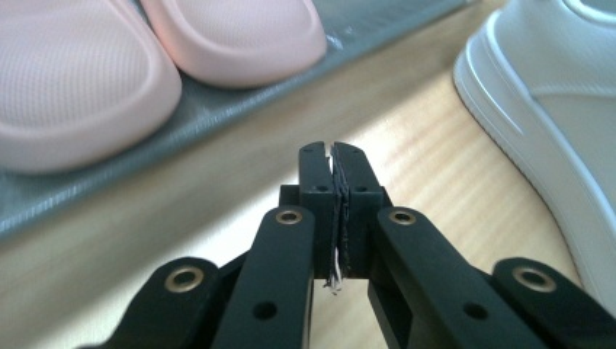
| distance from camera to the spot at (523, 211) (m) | 0.171 |
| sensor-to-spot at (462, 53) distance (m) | 0.212 |
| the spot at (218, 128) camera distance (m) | 0.163 |
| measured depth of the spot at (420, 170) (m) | 0.173 |
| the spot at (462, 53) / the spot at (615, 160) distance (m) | 0.111 |
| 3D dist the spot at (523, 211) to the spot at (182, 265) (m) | 0.181 |
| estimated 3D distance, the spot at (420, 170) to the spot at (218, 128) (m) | 0.111 |
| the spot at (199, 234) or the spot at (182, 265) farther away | spot at (199, 234) |
